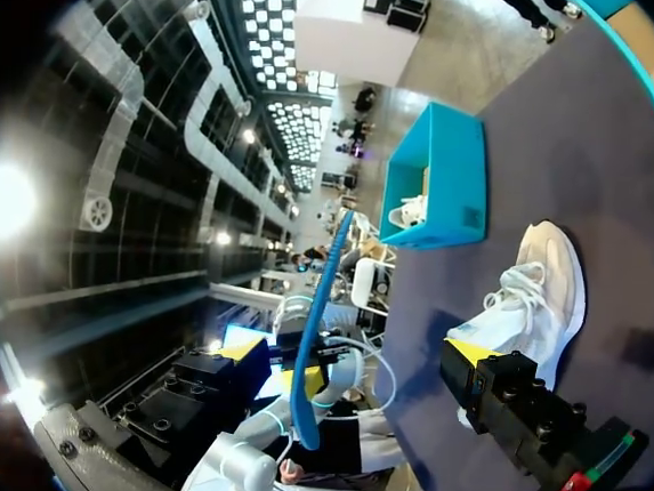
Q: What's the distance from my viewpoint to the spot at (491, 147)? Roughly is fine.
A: around 0.4 m
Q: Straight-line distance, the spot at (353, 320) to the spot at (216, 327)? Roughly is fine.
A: around 5.2 m
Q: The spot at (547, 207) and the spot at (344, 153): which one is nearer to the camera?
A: the spot at (547, 207)
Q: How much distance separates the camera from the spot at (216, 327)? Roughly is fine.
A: around 6.6 m
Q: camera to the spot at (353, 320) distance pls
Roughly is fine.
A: around 3.3 m
